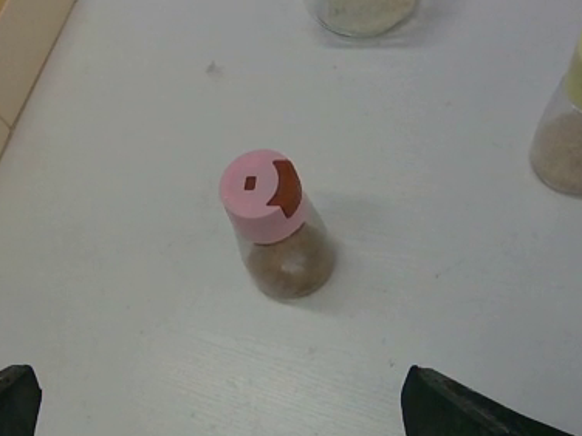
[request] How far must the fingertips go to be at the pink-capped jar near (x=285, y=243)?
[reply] 23.6 centimetres
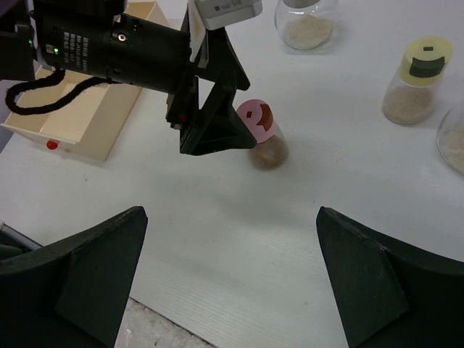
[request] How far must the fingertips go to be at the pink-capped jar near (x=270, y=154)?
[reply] 26.3 centimetres
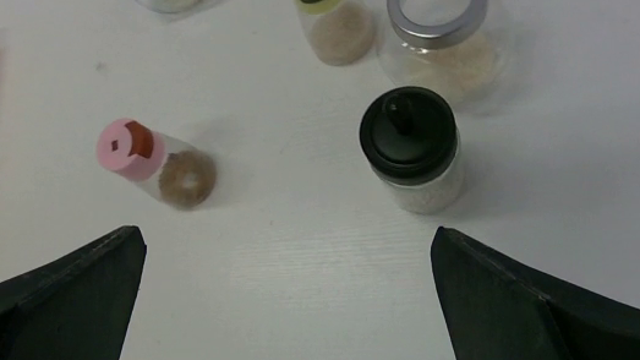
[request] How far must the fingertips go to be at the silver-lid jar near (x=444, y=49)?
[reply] 24.4 centimetres
